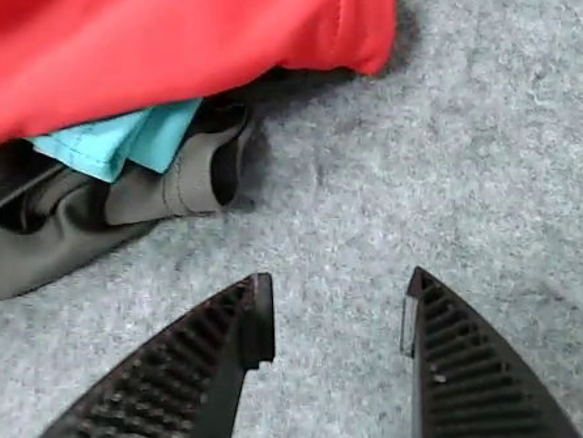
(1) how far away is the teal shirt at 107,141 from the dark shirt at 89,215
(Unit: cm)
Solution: Roughly 3.4 centimeters.
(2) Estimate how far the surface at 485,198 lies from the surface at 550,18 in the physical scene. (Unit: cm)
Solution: Roughly 7.3 centimeters.
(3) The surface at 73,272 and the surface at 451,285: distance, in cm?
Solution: Roughly 12.9 centimeters.
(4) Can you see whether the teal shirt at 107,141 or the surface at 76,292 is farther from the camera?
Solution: The surface at 76,292.
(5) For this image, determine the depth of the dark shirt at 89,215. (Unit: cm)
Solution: Roughly 20.1 centimeters.
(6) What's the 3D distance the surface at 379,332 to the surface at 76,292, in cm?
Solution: Roughly 10.5 centimeters.
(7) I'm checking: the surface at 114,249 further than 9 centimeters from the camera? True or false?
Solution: True.
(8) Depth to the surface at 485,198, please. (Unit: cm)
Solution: Roughly 19.0 centimeters.
